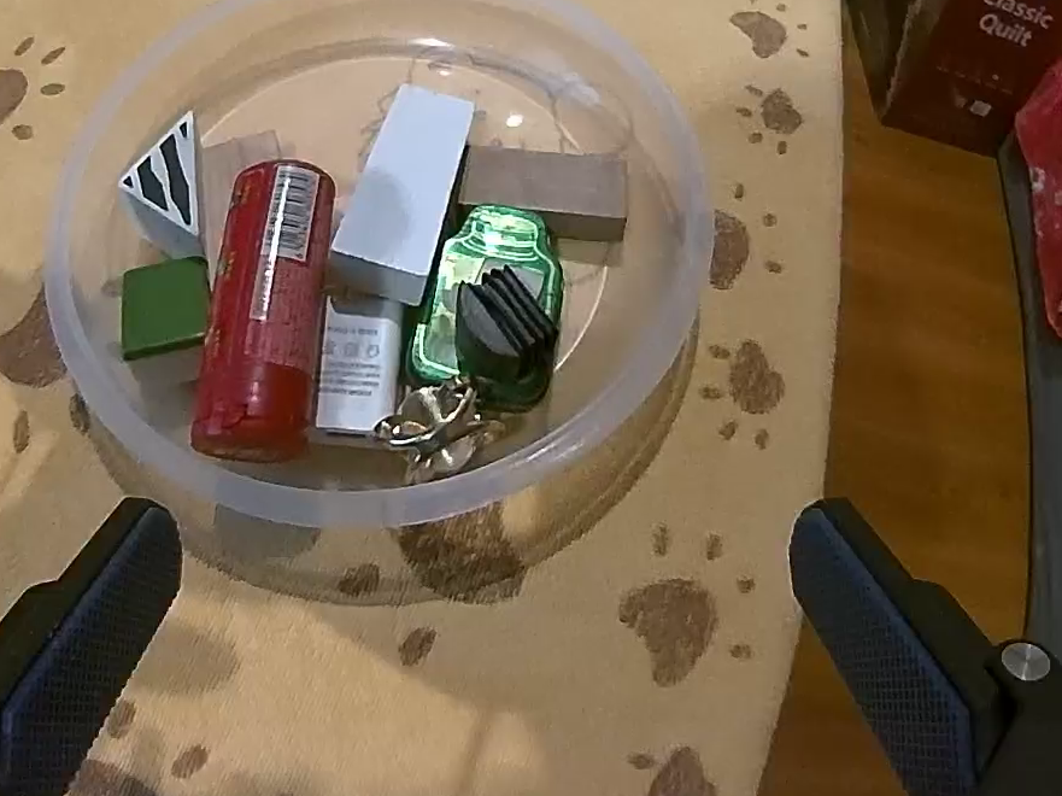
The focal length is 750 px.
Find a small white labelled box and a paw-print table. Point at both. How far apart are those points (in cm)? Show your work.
Small white labelled box: pixel (355, 362), depth ≈ 21.4 cm
Paw-print table: pixel (364, 645), depth ≈ 19.5 cm
Offset across the image ≈ 8.1 cm
Depth offset = 21.4 − 19.5 = 1.9 cm
Total distance = √(offset across the image² + depth offset²) = √(8.1² + 1.9²) = 8.3 cm
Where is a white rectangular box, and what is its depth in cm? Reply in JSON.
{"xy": [400, 192], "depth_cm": 23.1}
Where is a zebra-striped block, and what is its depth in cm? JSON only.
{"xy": [159, 182], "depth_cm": 23.3}
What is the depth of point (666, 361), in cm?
20.7
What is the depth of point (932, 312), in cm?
105.4
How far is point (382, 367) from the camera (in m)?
0.214
